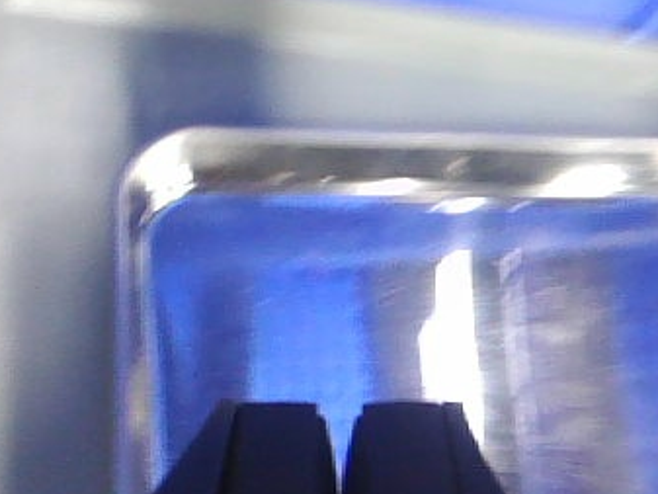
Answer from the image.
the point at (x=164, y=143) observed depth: 28.0 centimeters.
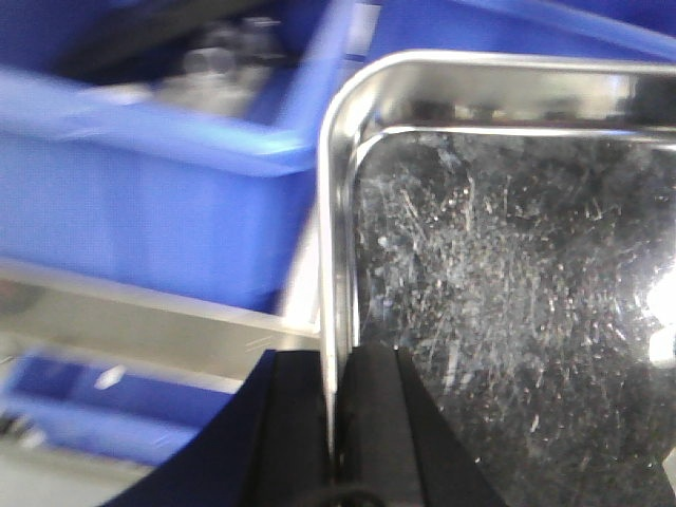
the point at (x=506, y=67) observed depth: 16.2 centimeters.
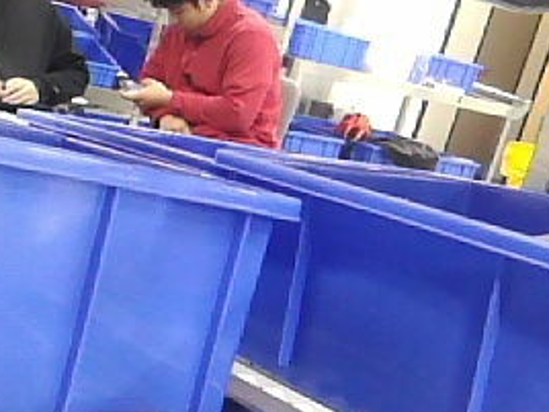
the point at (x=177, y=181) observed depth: 59.1 centimeters.
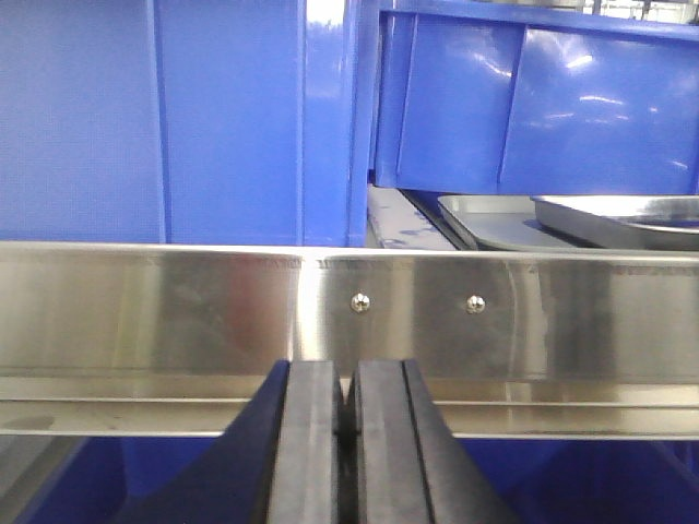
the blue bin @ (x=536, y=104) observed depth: 51.1 centimeters.
